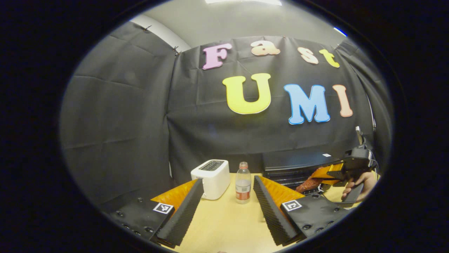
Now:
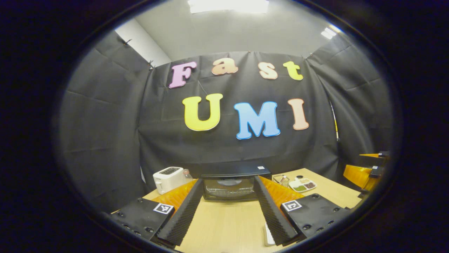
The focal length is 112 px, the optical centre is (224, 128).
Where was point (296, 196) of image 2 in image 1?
on the gripper
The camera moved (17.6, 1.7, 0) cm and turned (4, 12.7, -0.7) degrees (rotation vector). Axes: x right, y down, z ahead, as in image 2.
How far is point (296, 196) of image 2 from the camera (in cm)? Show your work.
In image 1: it moves with the camera, so can't triangulate
Depth ≈ 6.9 cm
